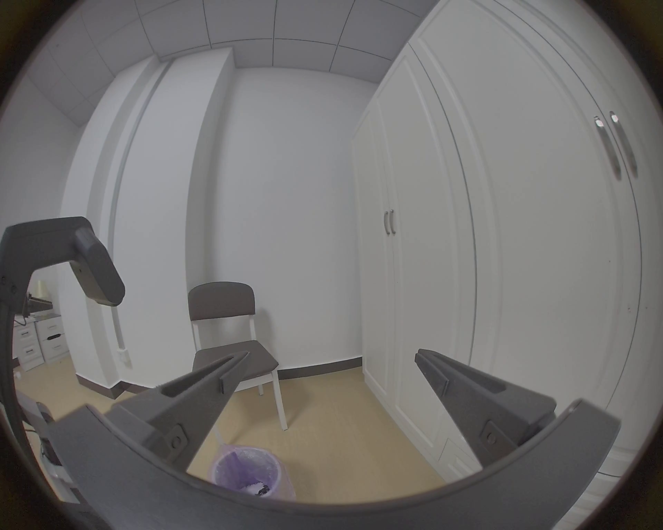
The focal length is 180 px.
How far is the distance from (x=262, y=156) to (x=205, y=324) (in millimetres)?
1315

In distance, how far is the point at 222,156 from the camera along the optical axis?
1125 mm

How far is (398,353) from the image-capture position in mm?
749

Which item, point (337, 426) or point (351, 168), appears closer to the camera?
point (337, 426)

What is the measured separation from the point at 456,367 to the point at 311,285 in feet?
4.093

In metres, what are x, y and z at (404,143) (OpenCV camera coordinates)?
(0.300, -0.489, 0.600)

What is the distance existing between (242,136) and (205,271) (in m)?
1.095

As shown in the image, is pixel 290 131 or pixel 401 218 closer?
pixel 401 218

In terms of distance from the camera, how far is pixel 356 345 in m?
1.379

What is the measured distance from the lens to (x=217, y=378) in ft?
0.203

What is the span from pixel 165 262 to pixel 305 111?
5.293 feet

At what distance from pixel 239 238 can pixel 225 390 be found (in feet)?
4.189

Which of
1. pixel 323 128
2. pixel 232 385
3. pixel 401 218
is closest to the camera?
pixel 232 385

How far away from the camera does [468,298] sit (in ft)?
1.352

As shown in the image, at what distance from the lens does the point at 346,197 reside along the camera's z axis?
53.74 inches

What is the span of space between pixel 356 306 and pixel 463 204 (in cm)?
110.0

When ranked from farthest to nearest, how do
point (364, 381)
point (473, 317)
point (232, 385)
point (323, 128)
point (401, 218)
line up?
point (323, 128) → point (364, 381) → point (401, 218) → point (473, 317) → point (232, 385)

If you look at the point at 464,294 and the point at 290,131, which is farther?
the point at 290,131

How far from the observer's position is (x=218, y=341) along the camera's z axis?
1.113 m

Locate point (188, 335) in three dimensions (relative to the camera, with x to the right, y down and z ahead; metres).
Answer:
(-0.821, 0.407, 0.830)

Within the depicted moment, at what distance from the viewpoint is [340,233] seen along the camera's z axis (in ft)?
4.431

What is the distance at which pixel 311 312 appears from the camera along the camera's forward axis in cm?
129.2

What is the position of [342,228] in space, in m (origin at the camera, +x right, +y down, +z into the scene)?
(0.098, -0.286, 1.354)
